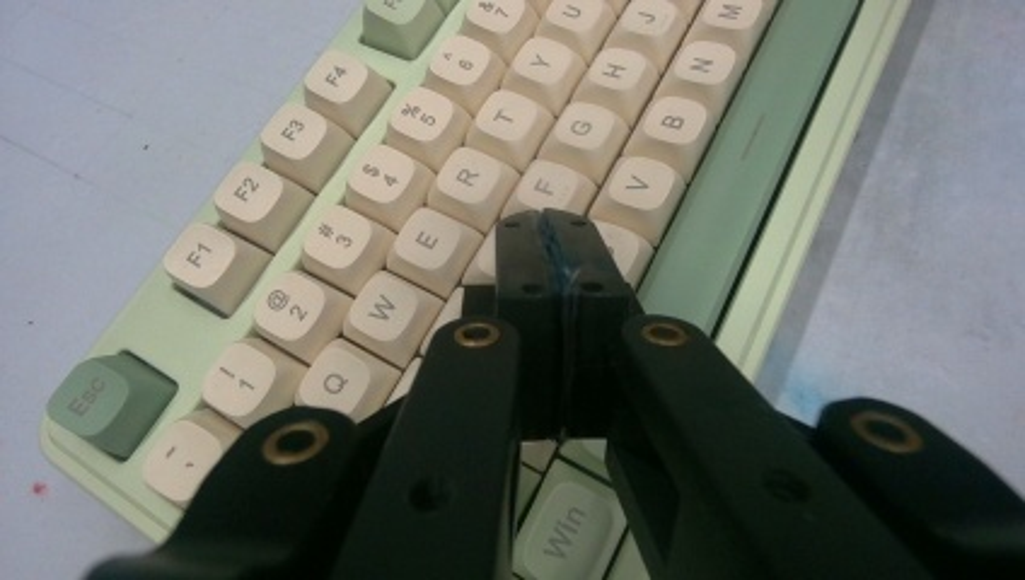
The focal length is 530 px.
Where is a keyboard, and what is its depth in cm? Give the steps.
Position in the image: (656, 114)
Edge pixels: (123, 308), (866, 103)
Size in the image = √((866 - 123)² + (308 - 103)²) = 771 px
Actual size ≈ 19.2 cm
Depth = focal length × actual size / size in the image = 530 × 19.2 / 771 = 13.2 cm
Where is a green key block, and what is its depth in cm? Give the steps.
Position in the image: (112, 397)
Edge pixels: (71, 372), (151, 426)
Size in the image = √((151 - 71)² + (426 - 372)²) = 97 px
Actual size ≈ 2.0 cm
Depth = focal length × actual size / size in the image = 530 × 2.0 / 97 = 10.9 cm
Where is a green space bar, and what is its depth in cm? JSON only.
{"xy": [695, 269], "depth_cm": 11.2}
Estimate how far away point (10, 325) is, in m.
0.174
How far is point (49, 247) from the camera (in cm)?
18.4
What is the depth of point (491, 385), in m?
0.068
